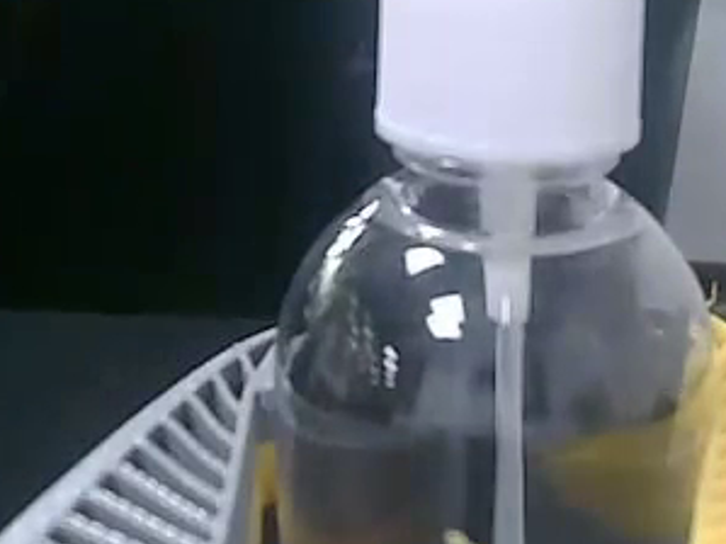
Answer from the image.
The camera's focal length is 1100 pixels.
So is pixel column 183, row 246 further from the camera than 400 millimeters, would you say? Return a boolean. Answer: True
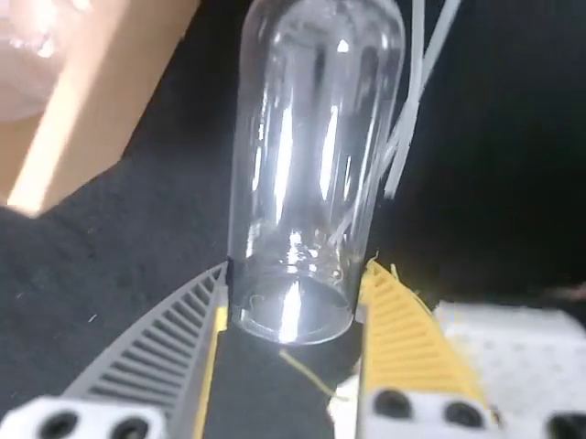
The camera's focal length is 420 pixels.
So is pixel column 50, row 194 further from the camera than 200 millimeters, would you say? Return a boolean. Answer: False
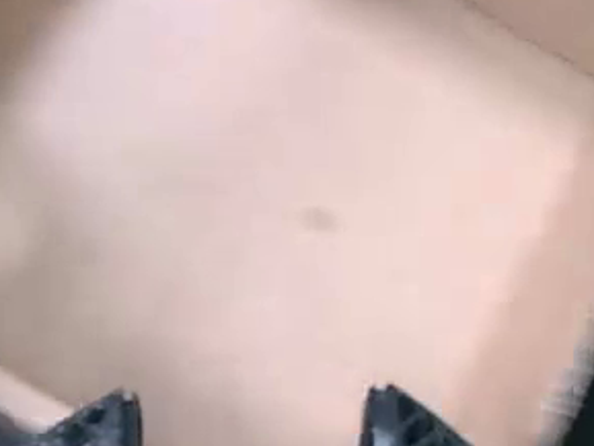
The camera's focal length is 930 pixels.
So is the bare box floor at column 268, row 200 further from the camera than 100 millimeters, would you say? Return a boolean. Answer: True
